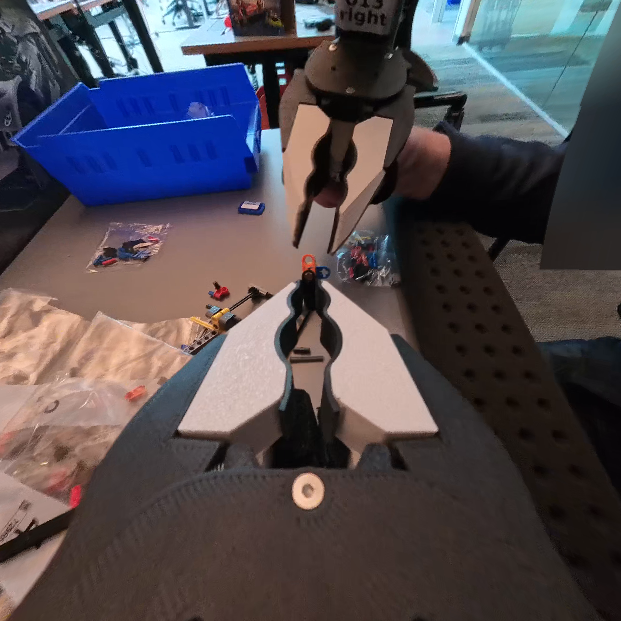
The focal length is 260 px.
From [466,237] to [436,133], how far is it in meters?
0.12

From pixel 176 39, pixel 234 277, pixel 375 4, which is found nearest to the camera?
pixel 375 4

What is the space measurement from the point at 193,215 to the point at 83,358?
236 mm

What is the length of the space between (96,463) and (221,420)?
212mm

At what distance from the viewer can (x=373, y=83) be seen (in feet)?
0.59

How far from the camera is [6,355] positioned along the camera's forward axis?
0.25 meters

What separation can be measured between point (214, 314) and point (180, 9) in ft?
20.84

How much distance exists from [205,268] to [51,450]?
0.21 m

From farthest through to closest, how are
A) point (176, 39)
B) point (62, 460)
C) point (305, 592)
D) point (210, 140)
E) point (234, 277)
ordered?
point (176, 39) → point (210, 140) → point (234, 277) → point (62, 460) → point (305, 592)

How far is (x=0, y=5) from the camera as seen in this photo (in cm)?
34.5

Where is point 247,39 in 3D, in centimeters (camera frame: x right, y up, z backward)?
(-27.6, 119.0, -114.3)

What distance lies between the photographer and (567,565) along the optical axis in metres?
0.15

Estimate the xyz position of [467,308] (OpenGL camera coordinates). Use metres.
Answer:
(0.148, 0.002, -0.246)

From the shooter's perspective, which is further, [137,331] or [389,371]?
[137,331]

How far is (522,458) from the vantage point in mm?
175

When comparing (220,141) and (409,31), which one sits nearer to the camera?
(220,141)

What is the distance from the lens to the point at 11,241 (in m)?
0.35

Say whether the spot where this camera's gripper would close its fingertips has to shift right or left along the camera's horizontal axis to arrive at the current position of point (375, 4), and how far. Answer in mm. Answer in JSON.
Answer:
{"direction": "right", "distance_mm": 41}

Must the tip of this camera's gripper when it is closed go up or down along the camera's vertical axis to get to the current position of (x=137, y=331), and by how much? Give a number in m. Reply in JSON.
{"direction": "down", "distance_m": 0.033}

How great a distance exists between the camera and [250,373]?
79 mm

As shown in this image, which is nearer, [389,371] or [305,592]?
[305,592]

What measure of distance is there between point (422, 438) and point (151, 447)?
6.4cm

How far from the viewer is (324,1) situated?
1.49 meters

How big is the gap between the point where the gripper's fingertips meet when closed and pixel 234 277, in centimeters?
18.3

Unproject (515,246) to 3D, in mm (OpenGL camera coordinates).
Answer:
(1001, 314, -1273)

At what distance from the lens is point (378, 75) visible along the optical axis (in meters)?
0.18

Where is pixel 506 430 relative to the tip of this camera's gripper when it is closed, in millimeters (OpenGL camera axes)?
(138, -101, -32)
